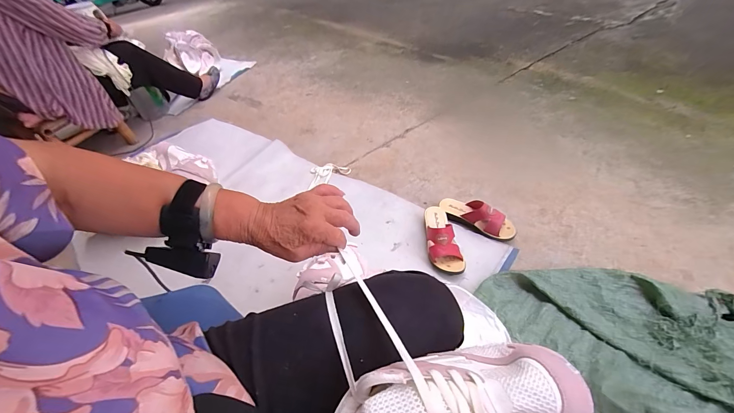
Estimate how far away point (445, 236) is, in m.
0.84
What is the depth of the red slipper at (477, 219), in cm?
93.0
